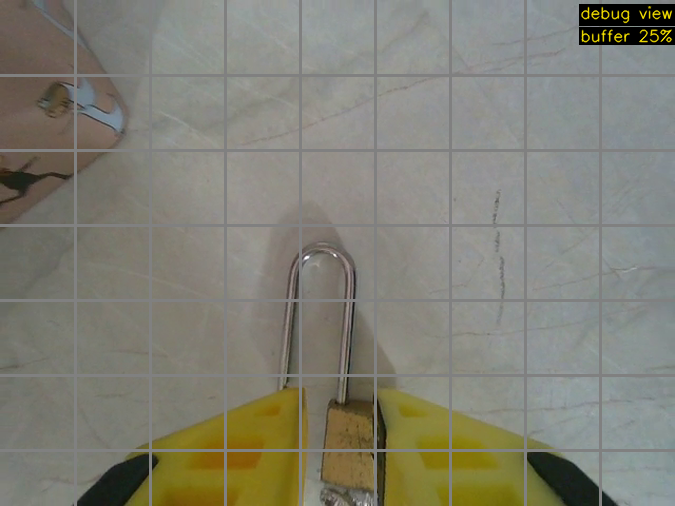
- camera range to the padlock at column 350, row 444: 5.3 inches
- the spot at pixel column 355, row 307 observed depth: 5.7 inches
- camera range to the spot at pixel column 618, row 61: 5.4 inches
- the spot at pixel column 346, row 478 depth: 5.3 inches
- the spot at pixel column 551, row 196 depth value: 5.5 inches
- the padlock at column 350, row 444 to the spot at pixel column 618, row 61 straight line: 6.1 inches
